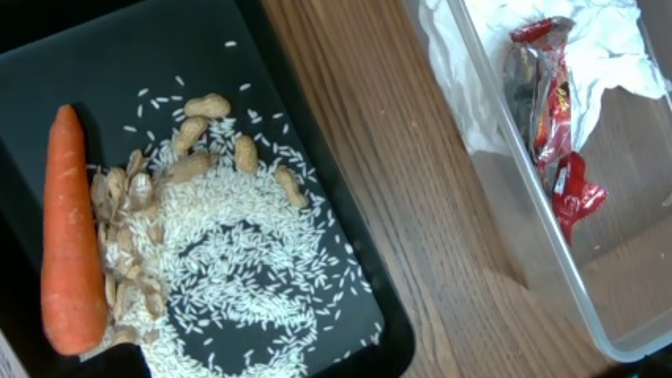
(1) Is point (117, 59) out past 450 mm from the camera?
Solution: no
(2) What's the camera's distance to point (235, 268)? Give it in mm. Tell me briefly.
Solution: Measured from the camera, point (235, 268) is 320 mm away.
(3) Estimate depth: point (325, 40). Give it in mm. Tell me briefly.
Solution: The camera is separated from point (325, 40) by 322 mm.
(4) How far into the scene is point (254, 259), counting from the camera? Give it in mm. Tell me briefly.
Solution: From the viewpoint of this photo, point (254, 259) is 321 mm away.
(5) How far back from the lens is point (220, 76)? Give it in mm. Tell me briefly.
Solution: In this image, the depth of point (220, 76) is roughly 314 mm.
